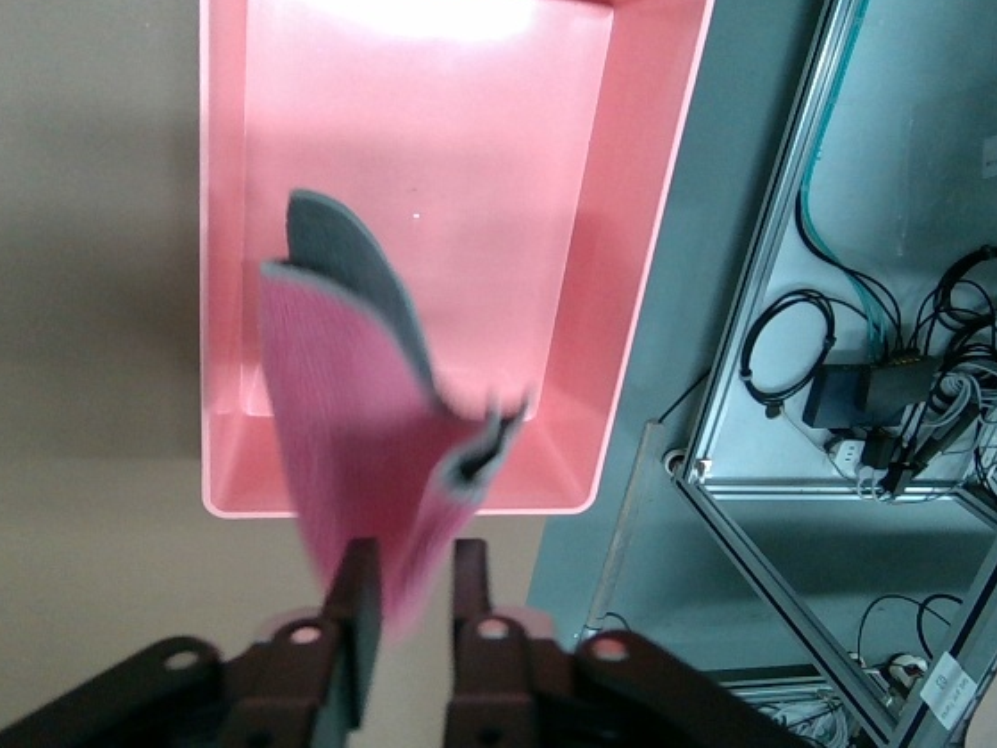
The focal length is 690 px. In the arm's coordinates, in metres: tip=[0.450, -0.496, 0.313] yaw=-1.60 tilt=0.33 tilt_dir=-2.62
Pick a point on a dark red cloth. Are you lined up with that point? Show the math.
Dark red cloth: pixel (364, 425)
Going straight down, the gripper lands at: (391, 425)
Gap right in the image ≈ -0.009 m
Gap up in the image ≈ -0.001 m
Image right, in the arm's axes = (cos(yaw), sin(yaw)) = (cos(-1.60), sin(-1.60)) = (-0.029, -1.000)
Image up, in the arm's axes = (-sin(yaw), cos(yaw)) = (1.000, -0.029)
Move = gap right × image right + gap up × image up = -0.009 × (-0.029, -1.000) + (-0.001) × (1.000, -0.029) = (-0.001, 0.009) m
Goal = tip + move = (0.450, -0.496) + (-0.001, 0.009) = (0.449, -0.487) m
Distance to move = √((-0.001)² + 0.009²) = 0.009 m
Lined up (within 0.02 m)? 0.009 < 0.02, so yes
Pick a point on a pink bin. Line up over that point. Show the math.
Pink bin: pixel (639, 213)
Going straight down, the gripper lands at: (391, 425)
Gap right in the image ≈ 0.159 m
Gap up in the image ≈ 0.023 m
Image right, in the arm's axes = (cos(yaw), sin(yaw)) = (cos(-1.60), sin(-1.60)) = (-0.029, -1.000)
Image up, in the arm's axes = (-sin(yaw), cos(yaw)) = (1.000, -0.029)
Move = gap right × image right + gap up × image up = 0.159 × (-0.029, -1.000) + 0.023 × (1.000, -0.029) = (0.018, -0.160) m
Goal = tip + move = (0.450, -0.496) + (0.018, -0.160) = (0.468, -0.656) m
Distance to move = √(0.018² + (-0.160)²) = 0.161 m
Lined up to begin with (within 0.02 m)? 0.161 ≥ 0.02, so no
